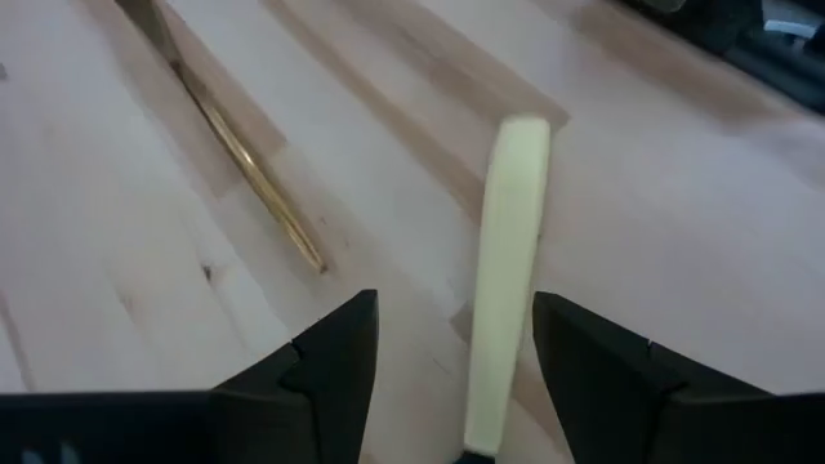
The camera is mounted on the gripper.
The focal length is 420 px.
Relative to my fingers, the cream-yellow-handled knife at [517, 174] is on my right.
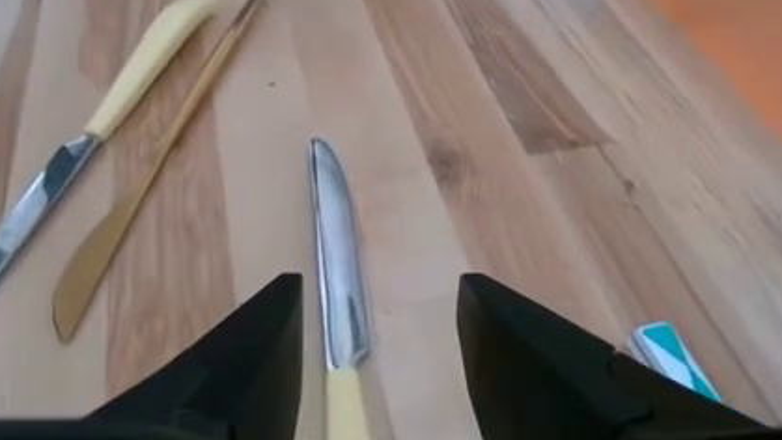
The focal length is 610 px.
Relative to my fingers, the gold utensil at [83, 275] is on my left.
